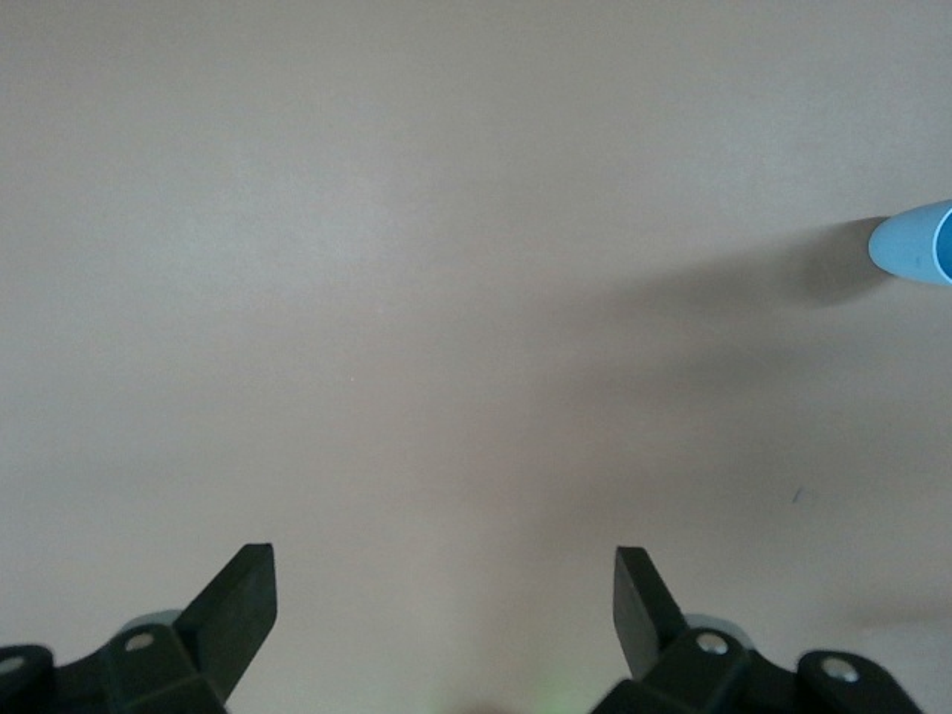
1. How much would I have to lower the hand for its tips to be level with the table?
About 441 millimeters.
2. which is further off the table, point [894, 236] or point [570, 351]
Point [894, 236].
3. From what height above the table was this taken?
About 591 millimeters.
